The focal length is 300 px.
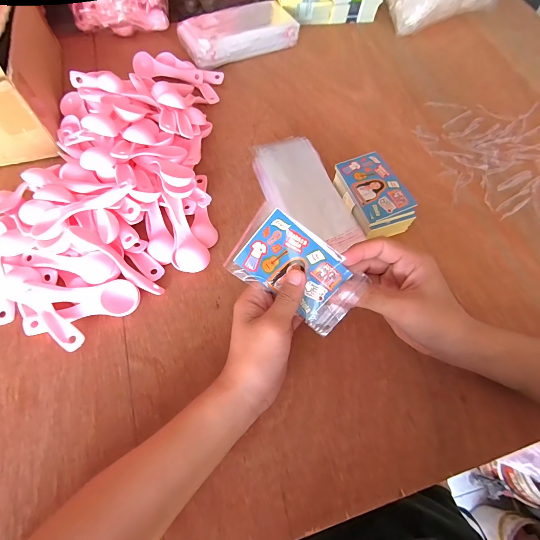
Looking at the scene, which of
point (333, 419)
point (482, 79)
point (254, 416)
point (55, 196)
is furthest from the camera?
point (482, 79)

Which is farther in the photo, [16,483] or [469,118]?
[469,118]

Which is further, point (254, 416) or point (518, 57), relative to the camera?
point (518, 57)

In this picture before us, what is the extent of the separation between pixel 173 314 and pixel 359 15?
0.673 m

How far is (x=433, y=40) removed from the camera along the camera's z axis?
1.975ft

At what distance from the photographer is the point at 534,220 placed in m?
0.406

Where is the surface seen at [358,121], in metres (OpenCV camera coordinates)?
(0.138, -0.233, 0.476)

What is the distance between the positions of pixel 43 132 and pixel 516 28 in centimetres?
89.4

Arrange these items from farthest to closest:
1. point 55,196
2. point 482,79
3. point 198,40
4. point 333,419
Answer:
point 482,79 > point 198,40 > point 55,196 > point 333,419

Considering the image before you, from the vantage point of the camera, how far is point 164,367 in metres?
0.295

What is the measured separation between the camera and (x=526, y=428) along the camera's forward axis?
0.292m

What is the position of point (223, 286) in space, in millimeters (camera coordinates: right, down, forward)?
(-52, 19, 335)

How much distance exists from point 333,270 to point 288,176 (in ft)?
0.555

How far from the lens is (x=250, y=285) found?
268 millimetres

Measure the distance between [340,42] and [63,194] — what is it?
0.567 m

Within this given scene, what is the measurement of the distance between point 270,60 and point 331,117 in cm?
17.9

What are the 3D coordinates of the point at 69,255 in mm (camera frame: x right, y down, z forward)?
(-219, -16, 326)

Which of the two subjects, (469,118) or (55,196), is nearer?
(55,196)

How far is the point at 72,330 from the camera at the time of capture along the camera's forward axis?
0.292 metres

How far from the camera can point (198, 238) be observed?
343 millimetres

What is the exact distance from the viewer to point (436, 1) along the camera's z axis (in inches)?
20.98

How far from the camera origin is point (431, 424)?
0.287 m

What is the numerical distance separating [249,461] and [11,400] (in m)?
0.229
